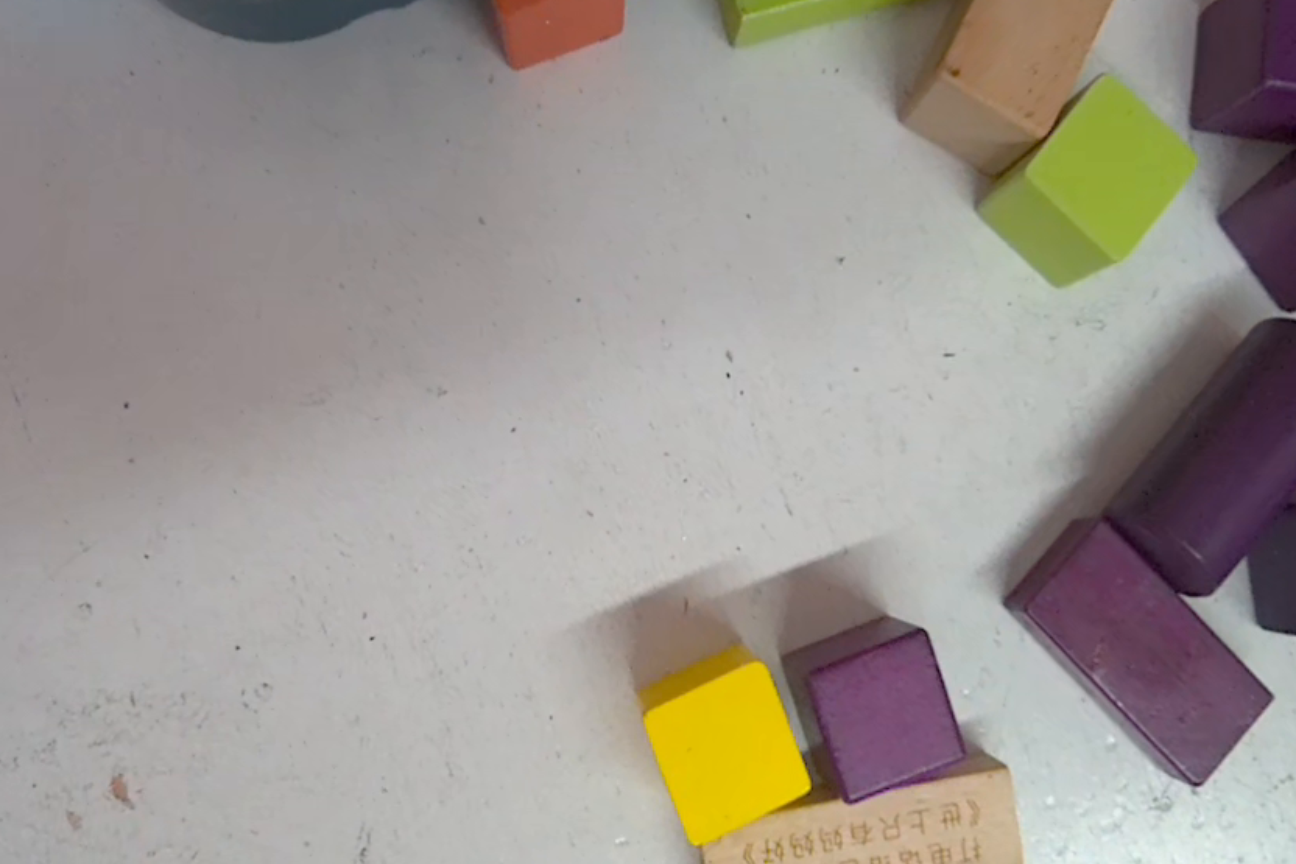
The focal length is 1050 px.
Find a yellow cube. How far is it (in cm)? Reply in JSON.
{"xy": [726, 746], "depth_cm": 22.4}
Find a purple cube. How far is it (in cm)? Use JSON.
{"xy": [885, 712], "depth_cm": 22.7}
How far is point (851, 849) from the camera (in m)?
0.241
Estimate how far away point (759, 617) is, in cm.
25.5
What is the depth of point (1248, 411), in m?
0.237
